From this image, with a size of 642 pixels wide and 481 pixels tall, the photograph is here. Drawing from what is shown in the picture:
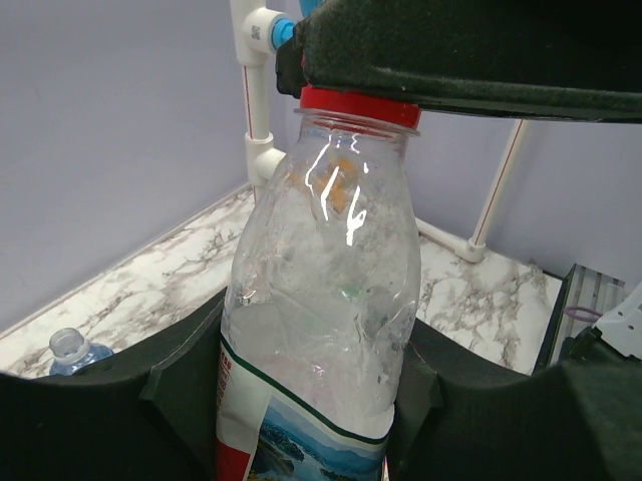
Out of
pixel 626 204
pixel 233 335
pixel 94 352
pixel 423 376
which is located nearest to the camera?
pixel 423 376

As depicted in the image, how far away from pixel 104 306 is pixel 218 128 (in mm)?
421

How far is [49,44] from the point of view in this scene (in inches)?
20.54

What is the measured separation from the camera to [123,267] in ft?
2.442

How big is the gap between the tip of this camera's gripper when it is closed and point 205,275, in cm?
63.0

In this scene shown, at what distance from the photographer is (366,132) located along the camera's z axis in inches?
3.65

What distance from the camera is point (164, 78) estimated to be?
0.681m

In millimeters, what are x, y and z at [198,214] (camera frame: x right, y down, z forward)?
(-282, -68, 879)

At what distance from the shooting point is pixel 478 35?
0.080 metres

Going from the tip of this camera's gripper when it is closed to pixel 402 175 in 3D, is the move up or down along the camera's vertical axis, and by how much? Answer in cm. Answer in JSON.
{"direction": "up", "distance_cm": 3.6}

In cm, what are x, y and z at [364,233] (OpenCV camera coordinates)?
(0.9, -0.3, 9.1)

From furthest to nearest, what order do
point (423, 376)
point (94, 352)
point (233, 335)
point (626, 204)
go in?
point (626, 204) > point (94, 352) > point (233, 335) > point (423, 376)

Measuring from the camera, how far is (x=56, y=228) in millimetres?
633

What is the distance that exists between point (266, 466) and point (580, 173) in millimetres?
798

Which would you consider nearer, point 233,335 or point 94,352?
point 233,335

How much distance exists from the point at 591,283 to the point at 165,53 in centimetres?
90.3

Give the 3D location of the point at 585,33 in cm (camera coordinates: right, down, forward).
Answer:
(5.5, -4.5, 8.3)

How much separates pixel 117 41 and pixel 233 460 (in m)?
0.678

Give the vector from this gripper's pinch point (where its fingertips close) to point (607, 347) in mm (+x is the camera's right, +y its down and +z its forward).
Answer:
(364, 110, 341)

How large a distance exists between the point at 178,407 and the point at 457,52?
0.310ft

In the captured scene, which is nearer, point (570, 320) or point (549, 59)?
point (549, 59)

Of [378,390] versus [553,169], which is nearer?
[378,390]

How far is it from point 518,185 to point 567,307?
24.9 cm

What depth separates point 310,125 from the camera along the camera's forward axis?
9.7 centimetres

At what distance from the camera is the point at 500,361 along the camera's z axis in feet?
2.064

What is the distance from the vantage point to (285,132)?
1.056 metres

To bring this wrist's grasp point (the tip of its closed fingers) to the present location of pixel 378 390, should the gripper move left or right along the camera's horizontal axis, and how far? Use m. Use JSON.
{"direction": "right", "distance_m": 0.019}
